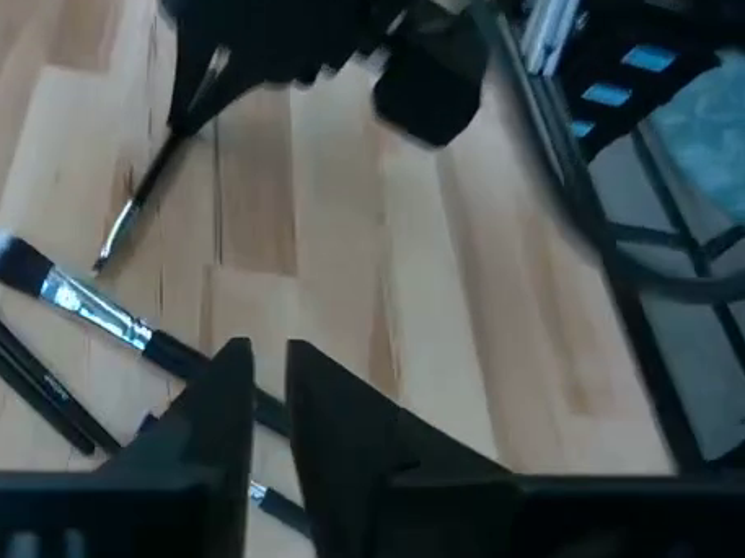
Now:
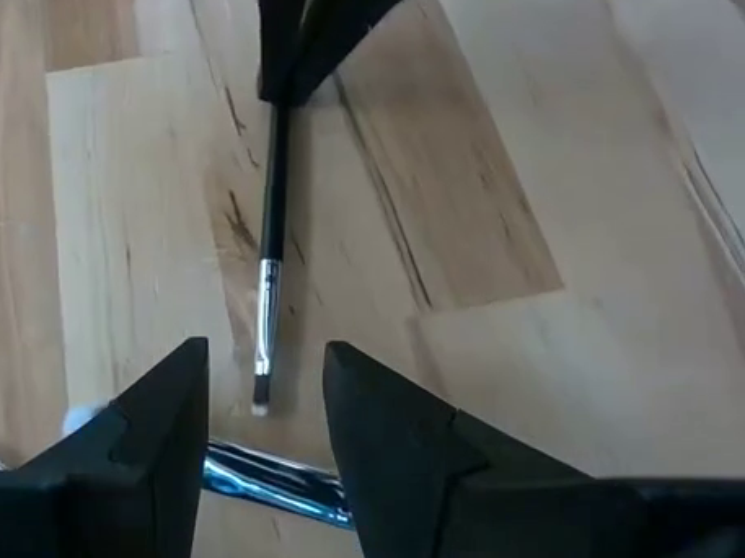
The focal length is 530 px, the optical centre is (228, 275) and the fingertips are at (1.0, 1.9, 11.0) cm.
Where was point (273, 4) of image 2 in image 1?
[184, 73]
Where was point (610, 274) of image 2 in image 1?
[324, 279]
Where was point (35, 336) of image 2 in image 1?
out of view
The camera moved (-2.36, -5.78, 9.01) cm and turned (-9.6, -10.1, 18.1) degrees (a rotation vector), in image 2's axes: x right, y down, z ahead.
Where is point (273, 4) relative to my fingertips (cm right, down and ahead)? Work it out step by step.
Match in image 1: (184, 73)
Lens distortion: small
Corrected for the turn = (184, 73) rotated by (9.6, 10.1, -18.1) degrees = (197, -22)
Parallax in x = 197 - 273 = -76 px
Pixels from centre = 197 - 228 = -31 px
Depth = (focal length * move right - pixels from centre * move ahead) / parallax = (530 * (-2.36) - (-31) * 9.01) / (-76) = (-1250.8 - (-279.31)) / (-76) = -971.49 / (-76) = 12.8 cm
Right of the camera = (x - centre x) * depth / focal length = (273 - 228) * 12.8 / 530 = 1.1 cm
Down from the camera = (y - centre y) * depth / focal length = (4 - 275) * 12.8 / 530 = -6.5 cm
From the fingertips = (right, down, depth) - fingertips = (1.1, -6.5, 12.8) - (1.0, 1.9, 11.0) = (0.1, -8.4, 1.8) cm
Would the fingertips close on that exact spot? no
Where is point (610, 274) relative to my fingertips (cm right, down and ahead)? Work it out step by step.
Match in image 1: (324, 279)
Lens distortion: small
Corrected for the turn = (324, 279) rotated by (9.6, 10.1, -18.1) degrees = (408, 141)
Parallax in x = 408 - 610 = -202 px
Pixels from centre = 408 - 228 = 180 px
Depth = (focal length * move right - pixels from centre * move ahead) / parallax = (530 * (-2.36) - 180 * 9.01) / (-202) = (-1250.8 - 1621.8) / (-202) = -2872.6 / (-202) = 14.2 cm
Right of the camera ≈ 10.4 cm
Down from the camera ≈ 0.0 cm
From the fingertips = (right, down, depth) - fingertips = (10.4, 0.0, 14.2) - (1.0, 1.9, 11.0) = (9.4, -1.9, 3.2) cm
Would the fingertips close on that exact spot? no
